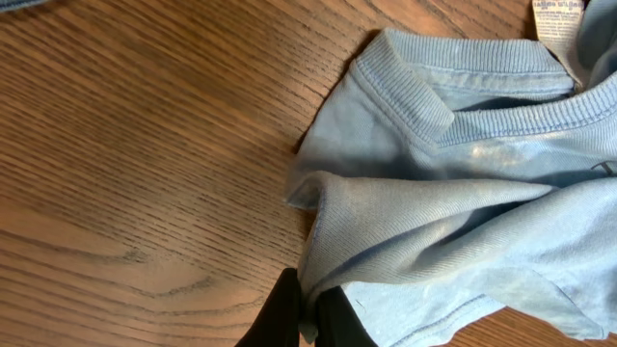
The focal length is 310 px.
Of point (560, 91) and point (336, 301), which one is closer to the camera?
point (336, 301)

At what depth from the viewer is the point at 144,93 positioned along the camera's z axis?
132mm

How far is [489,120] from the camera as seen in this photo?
148 mm

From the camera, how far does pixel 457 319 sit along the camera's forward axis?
18.7 cm

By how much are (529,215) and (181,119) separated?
17.6 centimetres

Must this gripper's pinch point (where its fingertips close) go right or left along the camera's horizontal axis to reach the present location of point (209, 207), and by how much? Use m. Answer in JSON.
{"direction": "left", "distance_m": 0.047}

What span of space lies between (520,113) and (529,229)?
60 millimetres

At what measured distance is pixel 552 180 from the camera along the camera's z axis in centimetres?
16.4

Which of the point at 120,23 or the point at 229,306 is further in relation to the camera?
the point at 229,306

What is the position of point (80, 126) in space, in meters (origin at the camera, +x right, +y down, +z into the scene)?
(-0.098, -0.020, 0.132)

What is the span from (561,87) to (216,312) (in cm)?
20.9

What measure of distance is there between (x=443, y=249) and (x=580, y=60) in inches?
4.44

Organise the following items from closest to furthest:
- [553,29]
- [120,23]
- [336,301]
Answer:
1. [336,301]
2. [120,23]
3. [553,29]

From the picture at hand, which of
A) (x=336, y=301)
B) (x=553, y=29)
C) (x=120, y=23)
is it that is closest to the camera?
(x=336, y=301)

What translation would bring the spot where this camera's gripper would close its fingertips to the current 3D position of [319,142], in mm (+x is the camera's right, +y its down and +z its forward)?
(5, -49, 52)

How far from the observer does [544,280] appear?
0.180 metres

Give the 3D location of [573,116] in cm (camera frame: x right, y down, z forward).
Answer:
(12.5, -2.8, 14.7)

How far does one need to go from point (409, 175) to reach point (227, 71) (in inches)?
3.84

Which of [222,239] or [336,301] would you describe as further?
[222,239]

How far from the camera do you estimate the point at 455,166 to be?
155 millimetres

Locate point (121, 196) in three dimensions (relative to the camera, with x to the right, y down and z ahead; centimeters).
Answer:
(-8.7, 1.0, 14.3)

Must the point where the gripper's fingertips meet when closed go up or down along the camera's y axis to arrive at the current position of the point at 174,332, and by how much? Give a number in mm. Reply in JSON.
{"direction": "down", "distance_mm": 52}

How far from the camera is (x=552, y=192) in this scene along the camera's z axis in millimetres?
163

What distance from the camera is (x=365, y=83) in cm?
13.8

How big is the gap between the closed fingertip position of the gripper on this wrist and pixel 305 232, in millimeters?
65

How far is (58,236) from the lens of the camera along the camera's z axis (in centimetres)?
14.5

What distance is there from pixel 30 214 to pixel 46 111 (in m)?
0.049
